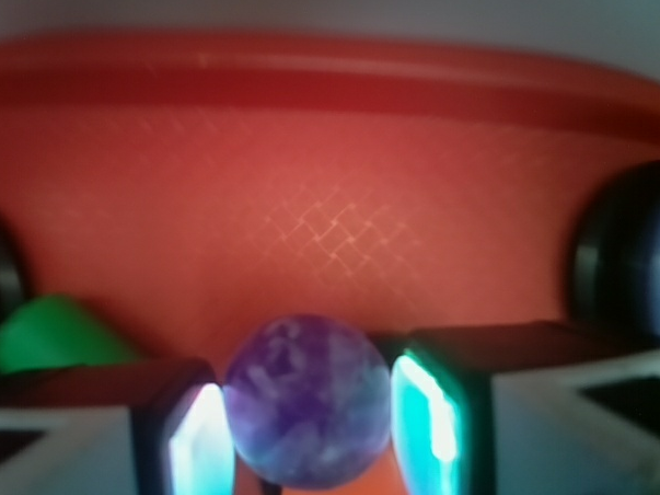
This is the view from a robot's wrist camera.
Distance of the spot at (107, 257) from the lens?
A) 11.8 centimetres
B) 6.2 centimetres
C) 1.7 centimetres
D) 3.3 centimetres
Answer: A) 11.8 centimetres
What's the distance from my viewpoint to the spot at (440, 253)?
A) 9.0 centimetres
B) 18.3 centimetres
C) 6.3 centimetres
D) 12.8 centimetres
Answer: D) 12.8 centimetres
Give me the range from the camera to the red tray near (339, 206).
A) 12.5 centimetres
B) 5.9 centimetres
C) 4.1 centimetres
D) 8.6 centimetres
Answer: A) 12.5 centimetres
